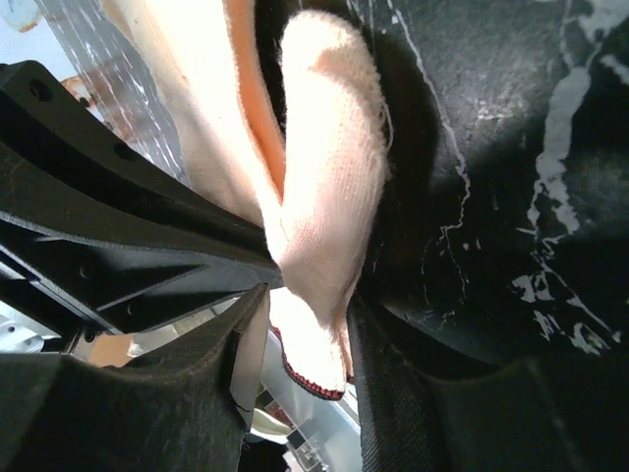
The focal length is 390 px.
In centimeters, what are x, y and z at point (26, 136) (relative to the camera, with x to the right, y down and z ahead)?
(-10.0, -3.6, 13.2)

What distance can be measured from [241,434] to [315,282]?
0.051 metres

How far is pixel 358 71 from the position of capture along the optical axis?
0.249ft

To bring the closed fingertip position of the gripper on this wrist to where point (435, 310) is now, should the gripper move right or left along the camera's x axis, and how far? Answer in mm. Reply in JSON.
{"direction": "right", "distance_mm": 37}

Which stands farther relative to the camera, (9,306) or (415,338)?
(9,306)

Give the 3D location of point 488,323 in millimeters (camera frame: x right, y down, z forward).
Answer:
(43, 20, 94)

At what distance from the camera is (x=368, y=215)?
9.6cm

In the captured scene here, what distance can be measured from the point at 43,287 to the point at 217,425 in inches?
4.37

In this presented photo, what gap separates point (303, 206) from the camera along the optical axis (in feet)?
0.351

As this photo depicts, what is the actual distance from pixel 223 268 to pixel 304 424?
20.95 inches

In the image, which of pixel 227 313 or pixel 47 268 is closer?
pixel 227 313

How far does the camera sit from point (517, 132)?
0.202 ft

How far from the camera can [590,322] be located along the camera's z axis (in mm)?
70

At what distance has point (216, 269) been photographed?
15.7cm

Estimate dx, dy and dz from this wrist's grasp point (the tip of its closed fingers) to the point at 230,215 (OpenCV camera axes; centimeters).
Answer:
(-3.3, -3.0, 1.2)

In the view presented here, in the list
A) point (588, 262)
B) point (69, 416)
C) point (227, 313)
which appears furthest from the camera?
point (227, 313)

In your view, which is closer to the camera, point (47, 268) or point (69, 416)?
point (69, 416)

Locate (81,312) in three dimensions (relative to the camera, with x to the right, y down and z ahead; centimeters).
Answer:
(-9.6, 2.9, 15.6)

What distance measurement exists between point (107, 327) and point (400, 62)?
0.159 metres

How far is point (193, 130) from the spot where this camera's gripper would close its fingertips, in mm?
82

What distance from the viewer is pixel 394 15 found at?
68mm

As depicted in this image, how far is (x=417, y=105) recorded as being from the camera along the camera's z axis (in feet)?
0.248

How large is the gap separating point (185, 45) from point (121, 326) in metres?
0.120

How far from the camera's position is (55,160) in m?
0.138

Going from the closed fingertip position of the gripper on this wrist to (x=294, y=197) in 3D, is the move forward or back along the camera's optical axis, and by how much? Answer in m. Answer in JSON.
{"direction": "back", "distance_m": 0.041}

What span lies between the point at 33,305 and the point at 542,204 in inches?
6.90

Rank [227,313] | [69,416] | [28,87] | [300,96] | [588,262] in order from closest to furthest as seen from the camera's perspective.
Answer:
[69,416], [588,262], [300,96], [227,313], [28,87]
